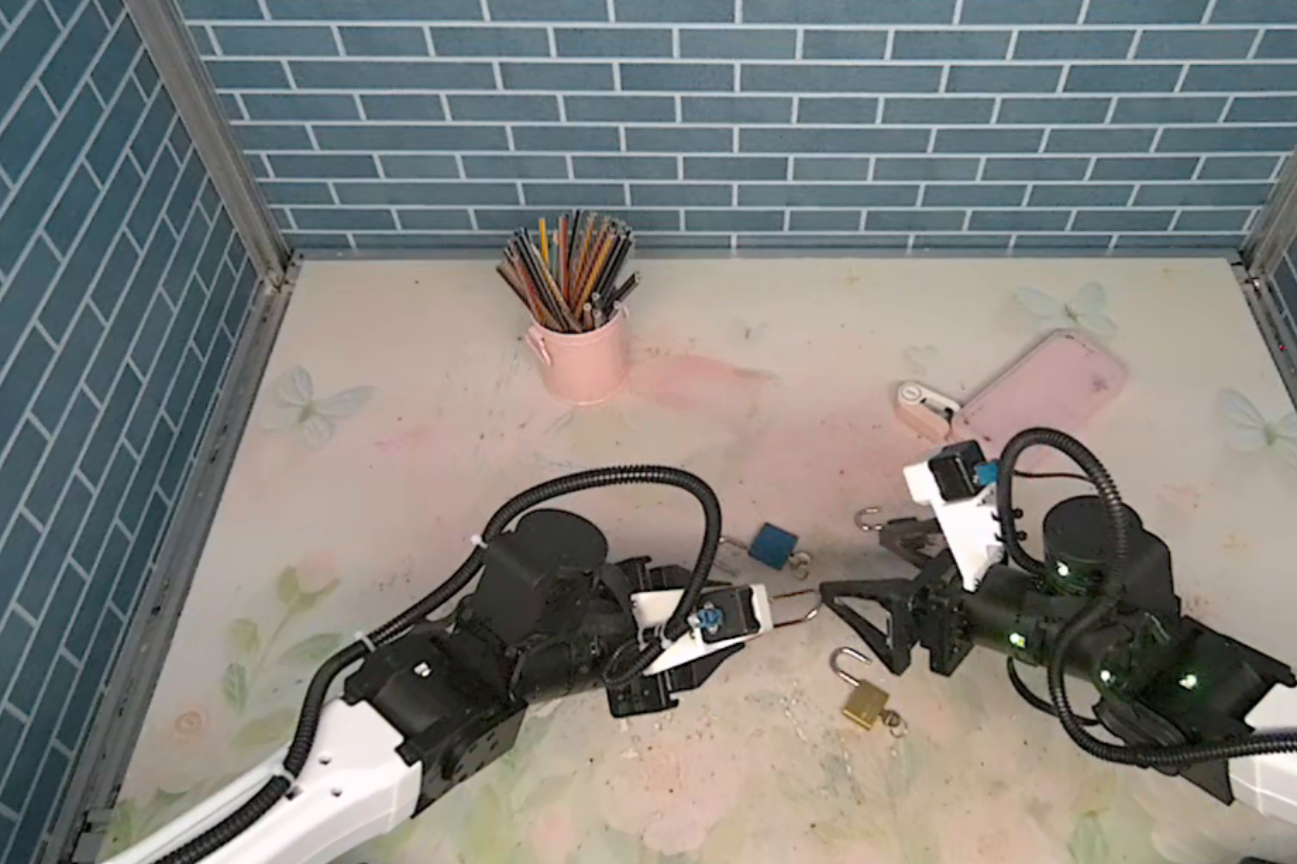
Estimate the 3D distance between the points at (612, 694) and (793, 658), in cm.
24.6
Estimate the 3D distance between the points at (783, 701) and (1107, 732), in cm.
34.7
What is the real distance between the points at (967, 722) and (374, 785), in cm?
53.9
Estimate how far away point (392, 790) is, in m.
0.53
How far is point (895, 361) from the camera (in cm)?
113.6
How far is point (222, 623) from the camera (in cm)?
93.9
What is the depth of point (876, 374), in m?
1.13
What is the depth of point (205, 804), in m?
0.49
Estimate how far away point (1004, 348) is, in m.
1.15
